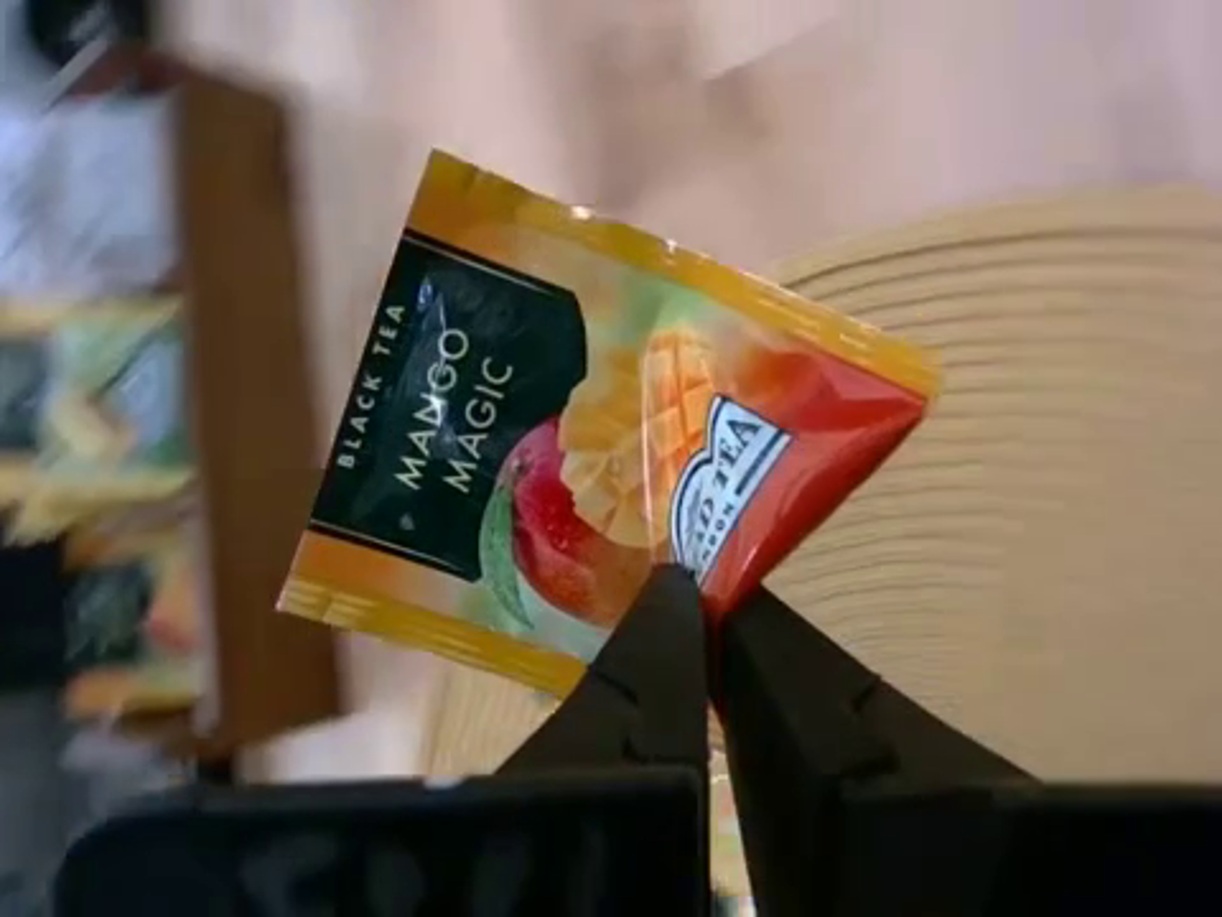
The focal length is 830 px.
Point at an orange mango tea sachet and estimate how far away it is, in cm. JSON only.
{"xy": [584, 436], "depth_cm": 12.0}
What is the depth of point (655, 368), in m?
0.115
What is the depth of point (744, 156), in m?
0.209
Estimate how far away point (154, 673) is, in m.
0.289
